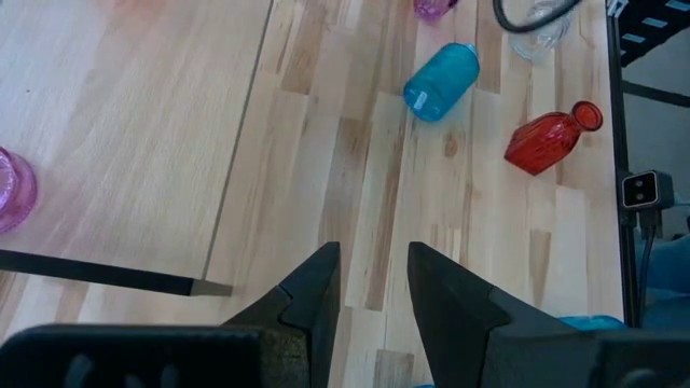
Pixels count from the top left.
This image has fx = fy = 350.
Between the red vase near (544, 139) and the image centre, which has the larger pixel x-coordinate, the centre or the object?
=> the object
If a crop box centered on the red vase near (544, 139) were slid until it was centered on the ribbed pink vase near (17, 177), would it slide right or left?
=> left
